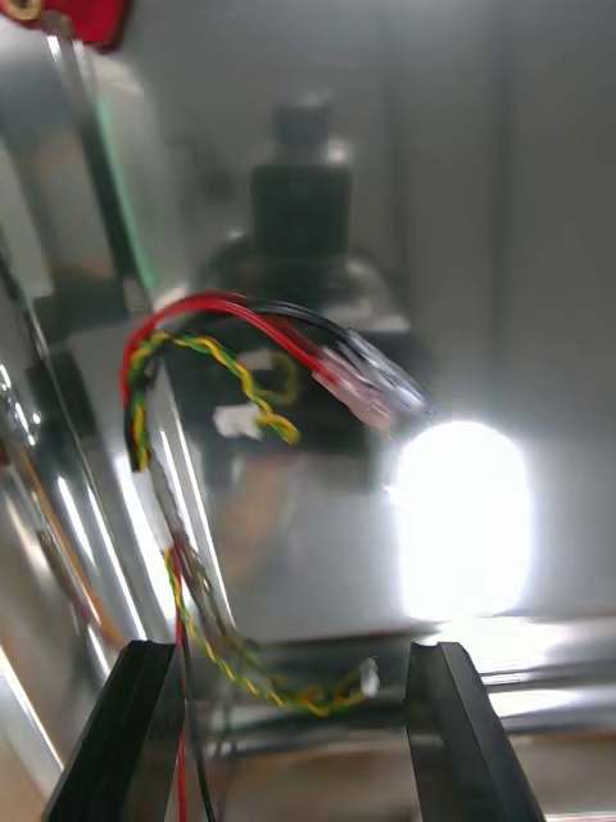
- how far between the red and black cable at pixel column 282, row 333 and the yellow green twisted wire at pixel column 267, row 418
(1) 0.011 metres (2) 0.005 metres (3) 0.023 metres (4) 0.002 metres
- (3) 0.023 metres
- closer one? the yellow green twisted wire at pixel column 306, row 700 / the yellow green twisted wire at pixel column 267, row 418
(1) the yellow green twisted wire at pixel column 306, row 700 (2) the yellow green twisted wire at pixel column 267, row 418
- (2) the yellow green twisted wire at pixel column 267, row 418
